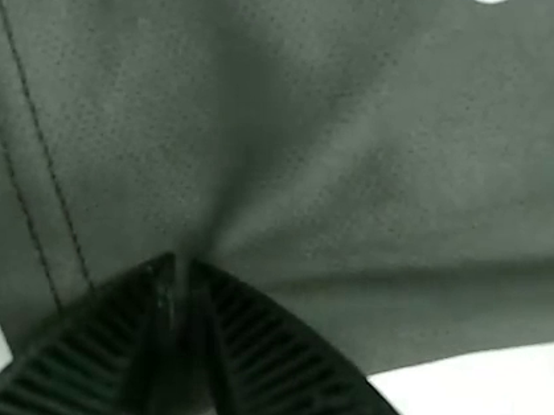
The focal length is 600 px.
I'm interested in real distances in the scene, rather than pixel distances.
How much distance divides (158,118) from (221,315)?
0.123 ft

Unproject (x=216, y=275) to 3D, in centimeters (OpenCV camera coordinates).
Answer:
(-1.2, 1.3, 11.5)

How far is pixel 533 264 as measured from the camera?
125 mm

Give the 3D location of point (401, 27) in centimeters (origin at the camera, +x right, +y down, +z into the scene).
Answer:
(2.2, -3.2, 10.8)

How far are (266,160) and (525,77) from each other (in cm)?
5.0

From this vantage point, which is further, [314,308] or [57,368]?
[314,308]

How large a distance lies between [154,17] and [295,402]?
0.222 ft

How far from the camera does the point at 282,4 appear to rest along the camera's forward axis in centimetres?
10.3

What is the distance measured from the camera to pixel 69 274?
0.114m

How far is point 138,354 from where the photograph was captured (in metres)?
0.098

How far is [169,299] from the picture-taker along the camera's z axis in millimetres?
115

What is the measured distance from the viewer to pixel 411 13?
0.108m

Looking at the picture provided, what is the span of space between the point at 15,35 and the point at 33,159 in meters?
0.022

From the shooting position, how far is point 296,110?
11.0cm

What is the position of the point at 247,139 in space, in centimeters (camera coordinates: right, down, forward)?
(-0.5, -1.3, 11.1)

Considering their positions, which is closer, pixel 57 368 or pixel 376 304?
pixel 57 368

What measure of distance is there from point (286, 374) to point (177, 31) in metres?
0.061

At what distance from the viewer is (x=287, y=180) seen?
113 millimetres

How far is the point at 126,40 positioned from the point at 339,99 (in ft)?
0.131

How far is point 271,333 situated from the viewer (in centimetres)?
10.2

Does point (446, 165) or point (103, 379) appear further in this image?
point (446, 165)
